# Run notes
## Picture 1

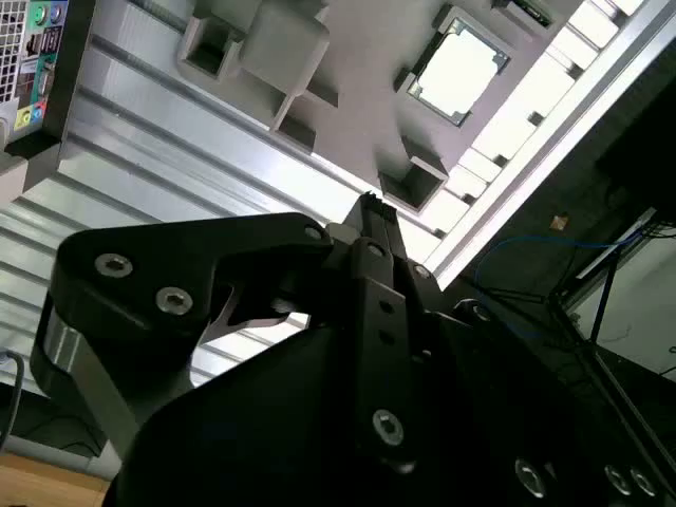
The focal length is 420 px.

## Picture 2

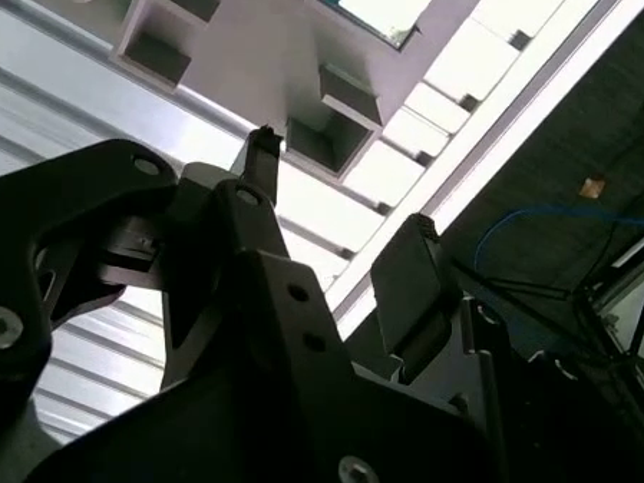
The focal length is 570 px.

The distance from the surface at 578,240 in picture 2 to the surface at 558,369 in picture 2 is 1366 millimeters.
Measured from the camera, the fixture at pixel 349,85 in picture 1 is 299 millimeters away.
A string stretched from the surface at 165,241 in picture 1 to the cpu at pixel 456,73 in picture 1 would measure 253 millimeters.
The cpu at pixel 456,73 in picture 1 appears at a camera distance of 281 millimeters.
